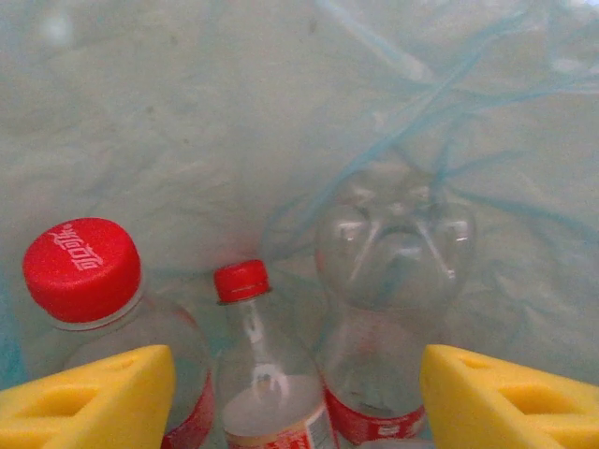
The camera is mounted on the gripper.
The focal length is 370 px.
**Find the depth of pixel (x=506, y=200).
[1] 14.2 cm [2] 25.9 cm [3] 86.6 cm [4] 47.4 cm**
[1]

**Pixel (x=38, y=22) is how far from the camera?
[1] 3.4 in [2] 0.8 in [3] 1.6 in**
[1]

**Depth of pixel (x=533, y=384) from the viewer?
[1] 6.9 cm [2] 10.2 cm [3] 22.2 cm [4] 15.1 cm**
[1]

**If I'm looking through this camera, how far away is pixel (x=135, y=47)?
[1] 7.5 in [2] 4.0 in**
[2]

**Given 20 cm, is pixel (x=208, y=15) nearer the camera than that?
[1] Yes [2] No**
[1]

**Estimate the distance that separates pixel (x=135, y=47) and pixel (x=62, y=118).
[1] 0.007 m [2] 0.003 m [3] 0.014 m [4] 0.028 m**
[4]

